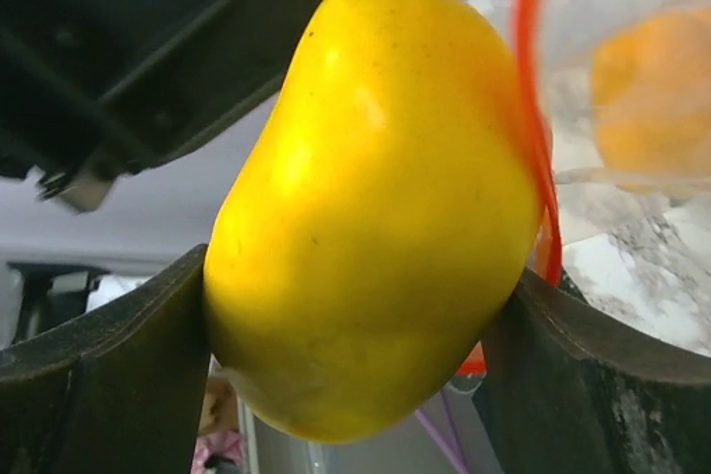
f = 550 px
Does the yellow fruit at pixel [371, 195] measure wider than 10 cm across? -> No.
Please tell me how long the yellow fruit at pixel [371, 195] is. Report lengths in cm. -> 9.4
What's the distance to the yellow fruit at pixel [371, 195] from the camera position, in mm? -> 90
